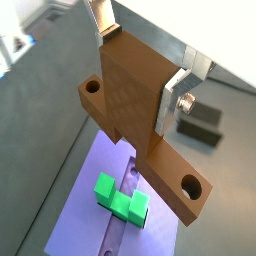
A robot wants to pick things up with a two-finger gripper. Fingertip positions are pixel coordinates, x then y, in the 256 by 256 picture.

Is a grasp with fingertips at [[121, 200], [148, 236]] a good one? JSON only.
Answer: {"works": true}

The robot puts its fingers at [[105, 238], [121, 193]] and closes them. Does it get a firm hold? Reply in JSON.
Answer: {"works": false, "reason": "slips"}

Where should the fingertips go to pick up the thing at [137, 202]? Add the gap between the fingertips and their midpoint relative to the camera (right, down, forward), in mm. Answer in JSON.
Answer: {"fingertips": [[101, 210], [121, 187]], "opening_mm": 52, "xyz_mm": [-26, 105, 313]}

